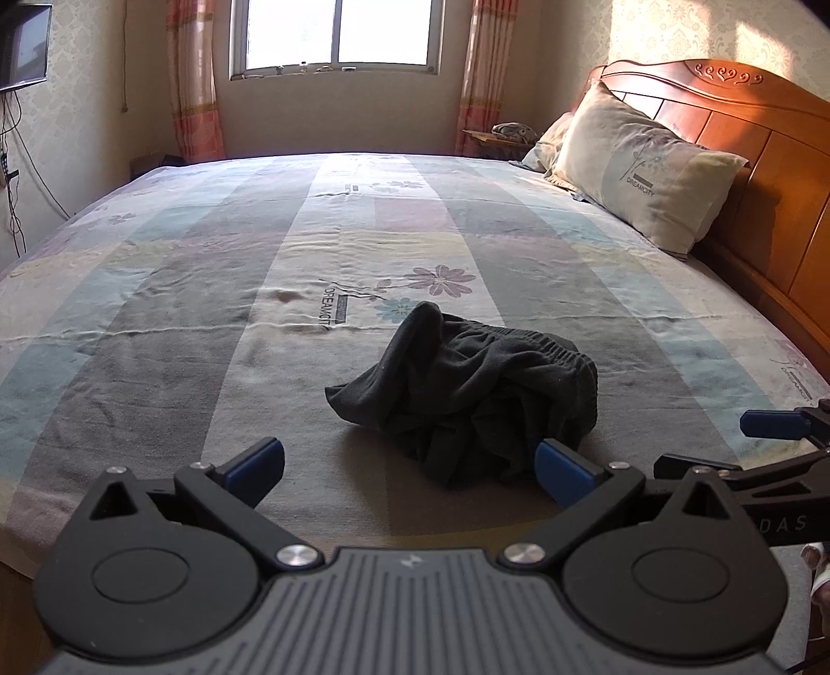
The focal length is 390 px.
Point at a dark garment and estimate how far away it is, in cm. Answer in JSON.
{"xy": [468, 397], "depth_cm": 29.1}
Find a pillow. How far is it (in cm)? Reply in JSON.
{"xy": [667, 186], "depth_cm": 78.1}
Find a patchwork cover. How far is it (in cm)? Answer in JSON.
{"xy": [185, 322], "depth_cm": 46.5}
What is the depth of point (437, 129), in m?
2.325
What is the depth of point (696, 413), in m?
0.394
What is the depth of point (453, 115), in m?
2.275
